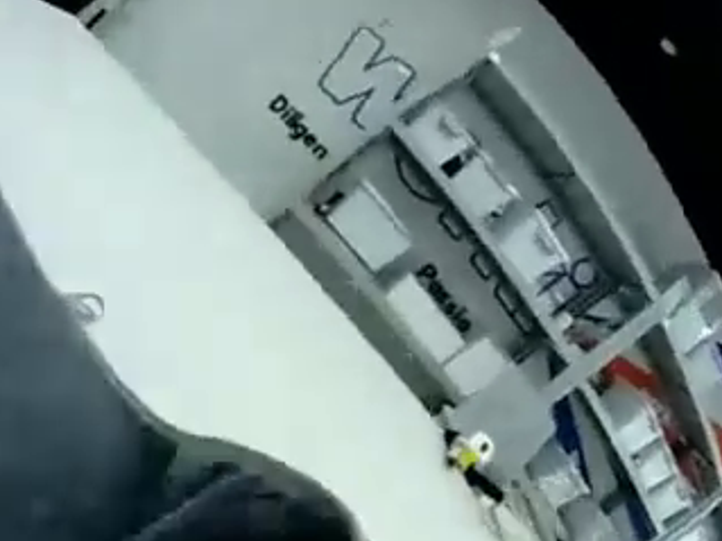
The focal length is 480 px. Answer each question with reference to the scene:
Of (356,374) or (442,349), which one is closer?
(356,374)

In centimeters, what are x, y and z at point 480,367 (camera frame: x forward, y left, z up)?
(240.2, -62.6, -49.0)

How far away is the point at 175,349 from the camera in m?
0.40

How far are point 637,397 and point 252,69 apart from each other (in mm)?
2924

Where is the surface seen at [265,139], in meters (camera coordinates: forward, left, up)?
(2.664, 0.531, 0.771)

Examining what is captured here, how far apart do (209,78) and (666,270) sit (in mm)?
3045

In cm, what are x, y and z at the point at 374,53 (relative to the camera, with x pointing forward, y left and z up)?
(257.9, -8.5, 126.8)

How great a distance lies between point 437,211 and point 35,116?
7.877 ft

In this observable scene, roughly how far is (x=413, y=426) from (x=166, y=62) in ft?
8.46

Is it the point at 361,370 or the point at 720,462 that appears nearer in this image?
the point at 361,370

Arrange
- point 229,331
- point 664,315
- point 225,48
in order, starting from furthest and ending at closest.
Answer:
point 225,48 → point 664,315 → point 229,331

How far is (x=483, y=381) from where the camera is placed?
2.41 meters

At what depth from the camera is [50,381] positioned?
23.7 centimetres

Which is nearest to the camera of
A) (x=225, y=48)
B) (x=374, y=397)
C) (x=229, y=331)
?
(x=229, y=331)

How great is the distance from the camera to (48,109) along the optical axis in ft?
1.65

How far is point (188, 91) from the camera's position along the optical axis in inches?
101.59

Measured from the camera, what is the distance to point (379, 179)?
269.0 centimetres

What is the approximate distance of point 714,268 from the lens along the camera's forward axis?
274.1 centimetres

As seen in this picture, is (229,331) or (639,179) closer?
(229,331)

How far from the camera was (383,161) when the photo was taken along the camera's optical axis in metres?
2.67

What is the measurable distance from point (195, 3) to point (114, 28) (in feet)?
1.70

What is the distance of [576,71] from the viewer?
2.60 metres

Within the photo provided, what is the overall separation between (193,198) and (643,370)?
3.12m
